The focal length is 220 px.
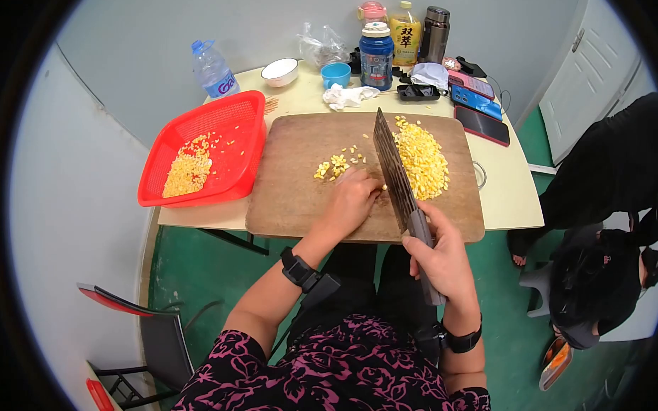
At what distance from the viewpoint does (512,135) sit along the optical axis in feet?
1.329

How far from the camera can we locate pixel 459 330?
21.1 centimetres

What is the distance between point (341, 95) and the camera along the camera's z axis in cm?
49.3

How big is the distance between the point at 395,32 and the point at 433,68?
15.1 cm

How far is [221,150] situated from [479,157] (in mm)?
623

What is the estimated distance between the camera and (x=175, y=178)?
19.25 inches

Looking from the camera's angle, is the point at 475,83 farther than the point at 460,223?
Yes

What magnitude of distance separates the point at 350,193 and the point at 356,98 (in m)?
0.307

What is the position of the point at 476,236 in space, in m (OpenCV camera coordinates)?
(0.258, 0.055, 0.318)

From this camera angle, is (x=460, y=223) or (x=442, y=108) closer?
(x=460, y=223)

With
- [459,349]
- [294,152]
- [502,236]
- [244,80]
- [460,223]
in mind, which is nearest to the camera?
[459,349]

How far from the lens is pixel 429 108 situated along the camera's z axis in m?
0.474

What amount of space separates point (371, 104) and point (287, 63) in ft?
0.924

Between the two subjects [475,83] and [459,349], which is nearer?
[459,349]

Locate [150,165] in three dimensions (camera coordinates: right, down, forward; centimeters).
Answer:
(-50.2, -11.1, 45.1)

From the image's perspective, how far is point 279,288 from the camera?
11.62 inches

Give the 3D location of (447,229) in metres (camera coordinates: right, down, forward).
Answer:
(0.133, 0.027, 0.219)

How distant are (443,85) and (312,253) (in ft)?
1.823

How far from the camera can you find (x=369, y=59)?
0.430 metres

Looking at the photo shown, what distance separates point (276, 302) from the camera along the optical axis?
0.963 ft

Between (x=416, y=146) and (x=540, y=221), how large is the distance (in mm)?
361

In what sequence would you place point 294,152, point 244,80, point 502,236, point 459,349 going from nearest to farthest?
point 459,349 < point 294,152 < point 244,80 < point 502,236

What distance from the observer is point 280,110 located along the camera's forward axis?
0.541 metres
